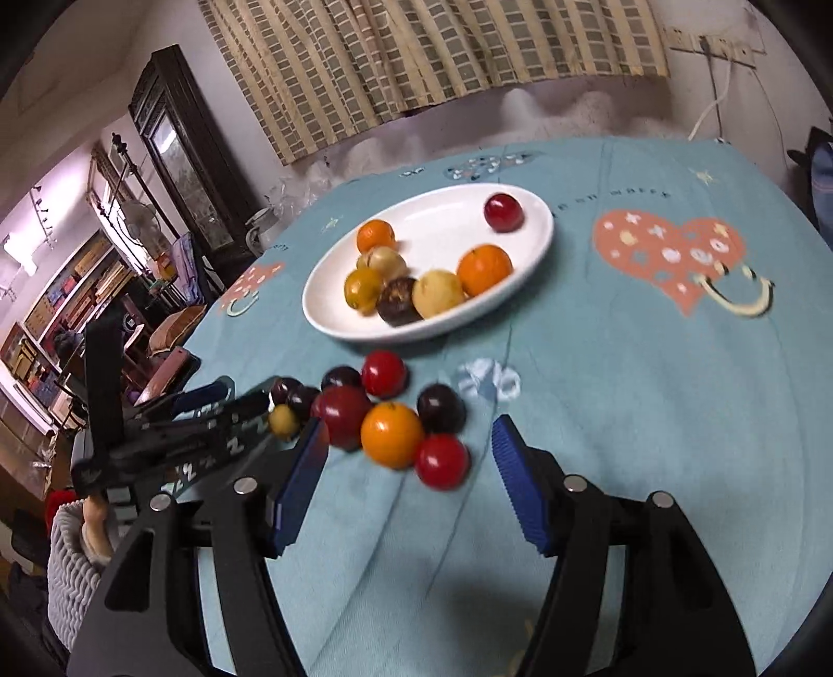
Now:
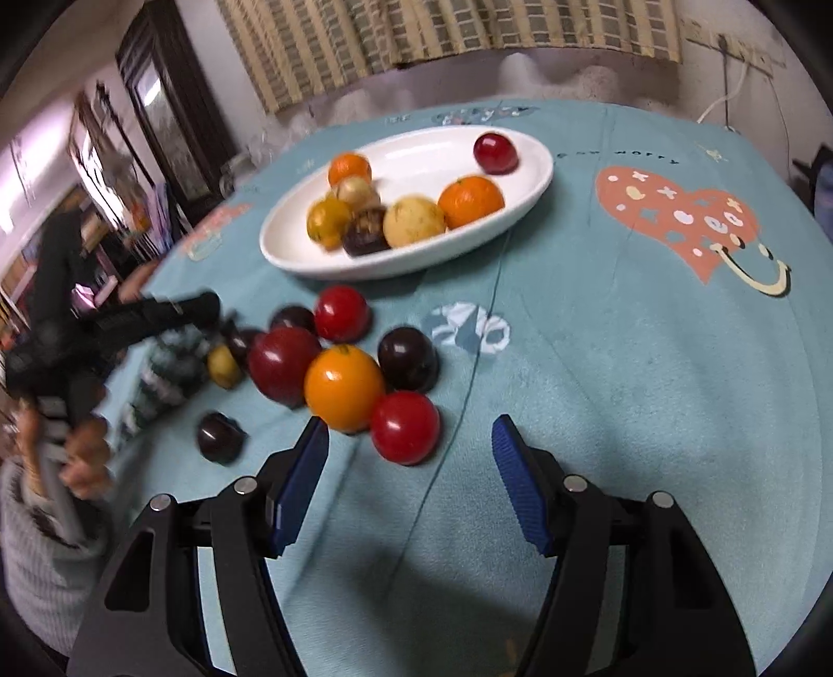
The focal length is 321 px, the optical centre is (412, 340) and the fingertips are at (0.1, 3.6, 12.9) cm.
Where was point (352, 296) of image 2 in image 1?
[392, 359]
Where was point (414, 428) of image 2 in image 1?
[447, 461]
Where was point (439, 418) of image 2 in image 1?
[467, 454]
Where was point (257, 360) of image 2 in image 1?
[319, 415]
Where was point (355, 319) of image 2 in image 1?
[396, 379]
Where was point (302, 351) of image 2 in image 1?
[356, 407]
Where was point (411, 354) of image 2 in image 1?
[443, 406]
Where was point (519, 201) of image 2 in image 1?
[525, 265]
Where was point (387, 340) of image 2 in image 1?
[424, 396]
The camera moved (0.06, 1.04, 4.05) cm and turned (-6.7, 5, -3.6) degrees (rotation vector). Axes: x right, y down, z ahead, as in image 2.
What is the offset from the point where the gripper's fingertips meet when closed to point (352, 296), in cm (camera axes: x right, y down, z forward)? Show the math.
Same point in image 1: (392, 359)
Lens distortion: small
Corrected for the turn = (392, 359) rotated by (6.7, -5, 3.6) degrees = (364, 319)
Shift in y = 319 - 296 = 23 px
Pixels from centre = 319 - 340 = -21 px
Depth = (focal length × move down - pixels from centre × move ahead) / shift = (321 × 1.04 - (-21) × 4.05) / 23 = (333.84 - (-85.05)) / 23 = 418.89 / 23 = 18.2 cm
Right of the camera = (x - centre x) × depth / focal length = (352 - 412) × 18.2 / 321 = -3.4 cm
Down from the camera = (y - centre y) × depth / focal length = (296 - 340) × 18.2 / 321 = -2.5 cm
From the fingertips = (right, down, depth) - fingertips = (-3.4, -2.5, 18.2) - (0.1, 3.6, 12.9) = (-3.5, -6.1, 5.3) cm
If I closed now, would that point be between the fingertips? no
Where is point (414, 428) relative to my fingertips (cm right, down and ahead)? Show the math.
Same point in image 1: (447, 461)
Lens distortion: small
Corrected for the turn = (447, 461) rotated by (6.7, -5, 3.6) degrees = (412, 420)
Shift in y = 420 - 428 = -8 px, too small to triangulate
Estimated depth ≈ 11.9 cm
Right of the camera = (x - centre x) × depth / focal length = (414 - 412) × 11.9 / 321 = 0.1 cm
Down from the camera = (y - centre y) × depth / focal length = (428 - 340) × 11.9 / 321 = 3.3 cm
From the fingertips = (right, down, depth) - fingertips = (0.1, 3.3, 11.9) - (0.1, 3.6, 12.9) = (0.0, -0.3, -1.0) cm
If I closed now, would that point be between the fingertips? yes
